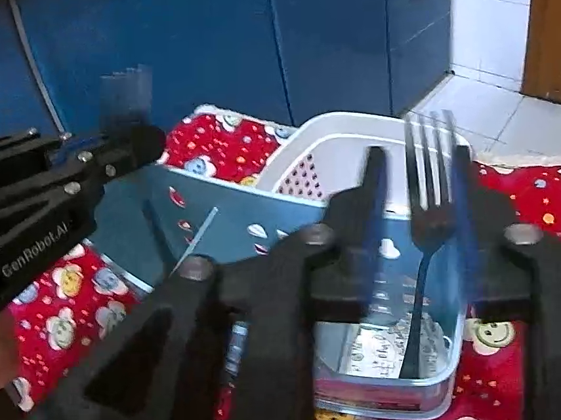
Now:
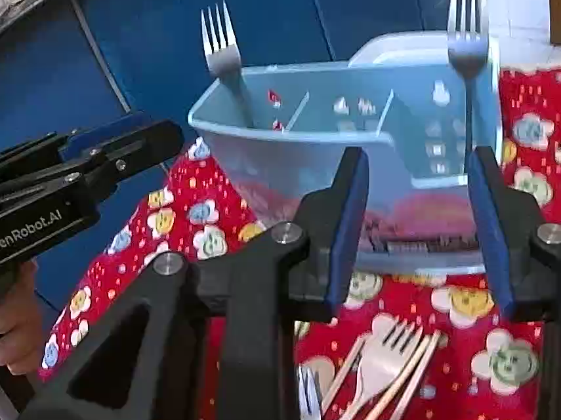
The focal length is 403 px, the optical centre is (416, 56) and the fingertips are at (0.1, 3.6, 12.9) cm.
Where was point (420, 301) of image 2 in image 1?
out of view
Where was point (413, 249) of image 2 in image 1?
[341, 402]
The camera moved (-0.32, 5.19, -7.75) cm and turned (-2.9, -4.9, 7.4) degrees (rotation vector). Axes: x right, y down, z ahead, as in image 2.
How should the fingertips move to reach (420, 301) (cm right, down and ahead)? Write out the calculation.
Match in image 1: out of view, so can't triangulate
Depth by eye: about 22.2 cm
Right of the camera: about 0.3 cm
Down from the camera: about 15.5 cm
Offset = (right, down, depth) - fingertips = (0.3, 15.5, 22.2) - (0.1, 3.6, 12.9) = (0.2, 11.9, 9.3) cm
Is that point where the fingertips would close? no
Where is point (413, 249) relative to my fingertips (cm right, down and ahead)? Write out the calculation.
Match in image 1: (341, 402)
Lens distortion: too large to triangulate
Depth by eye: about 24.2 cm
Right of the camera: about -0.2 cm
Down from the camera: about 12.6 cm
Offset = (right, down, depth) - fingertips = (-0.2, 12.6, 24.2) - (0.1, 3.6, 12.9) = (-0.3, 9.0, 11.3) cm
Is that point where the fingertips would close? no
